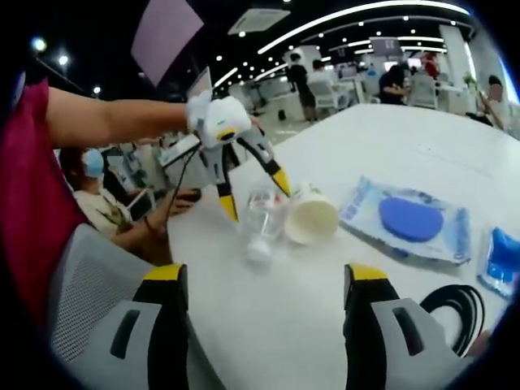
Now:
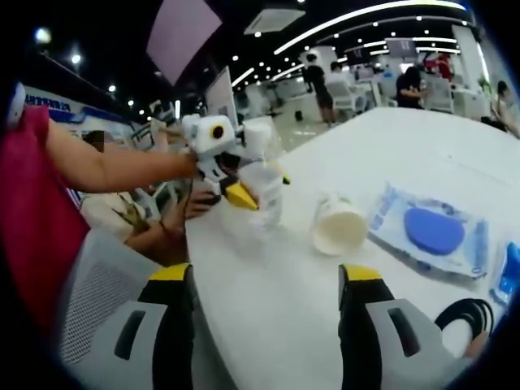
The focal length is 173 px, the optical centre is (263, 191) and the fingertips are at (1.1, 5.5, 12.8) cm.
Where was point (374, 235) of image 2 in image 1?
[348, 224]
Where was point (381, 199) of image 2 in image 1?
[356, 190]
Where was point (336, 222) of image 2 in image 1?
[307, 211]
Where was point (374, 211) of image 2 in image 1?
[348, 201]
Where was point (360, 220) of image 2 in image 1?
[331, 209]
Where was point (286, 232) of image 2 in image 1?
[264, 224]
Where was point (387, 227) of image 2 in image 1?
[362, 216]
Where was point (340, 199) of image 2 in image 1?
[312, 189]
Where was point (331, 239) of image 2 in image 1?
[304, 228]
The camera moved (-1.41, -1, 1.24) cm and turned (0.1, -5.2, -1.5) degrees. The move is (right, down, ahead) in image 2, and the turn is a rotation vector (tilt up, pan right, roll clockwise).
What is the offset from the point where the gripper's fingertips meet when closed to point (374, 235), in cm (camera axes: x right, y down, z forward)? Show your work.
In image 1: (348, 224)
Lens distortion: too large to triangulate
Depth by eye ≈ 19.6 cm
Right of the camera ≈ 15.2 cm
Down from the camera ≈ 6.0 cm
Offset = (right, down, depth) - fingertips = (15.2, 6.0, 19.6) - (1.1, 5.5, 12.8) = (14.1, 0.5, 6.8) cm
Is that point where the fingertips would close? no
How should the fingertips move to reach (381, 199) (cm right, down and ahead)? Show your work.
In image 1: (356, 190)
Lens distortion: too large to triangulate
Depth by eye ≈ 22.7 cm
Right of the camera ≈ 18.6 cm
Down from the camera ≈ 1.2 cm
Offset = (right, down, depth) - fingertips = (18.6, 1.2, 22.7) - (1.1, 5.5, 12.8) = (17.5, -4.3, 9.9) cm
Is that point where the fingertips would close? no
